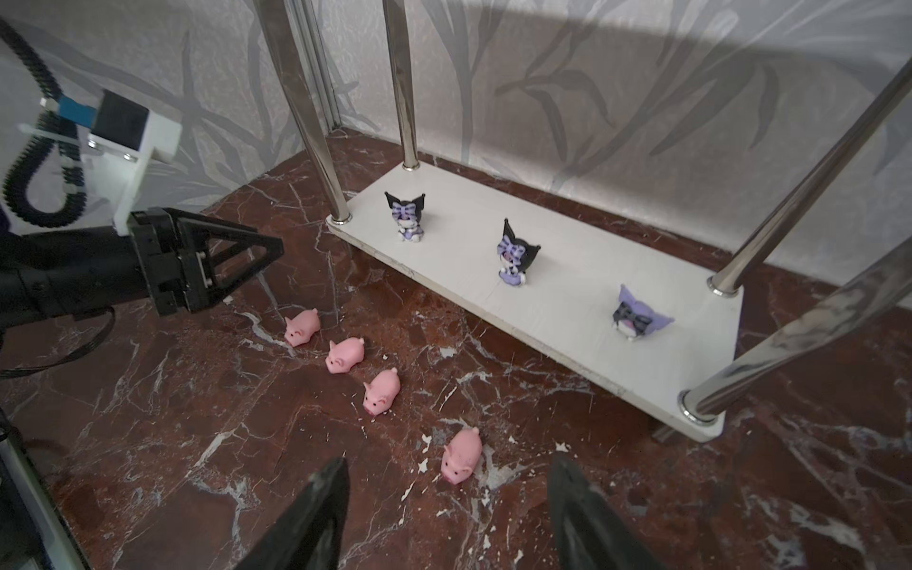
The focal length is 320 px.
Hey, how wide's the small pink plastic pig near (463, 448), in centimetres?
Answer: About 3.3 cm
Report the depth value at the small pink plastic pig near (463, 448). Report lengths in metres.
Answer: About 0.308 m
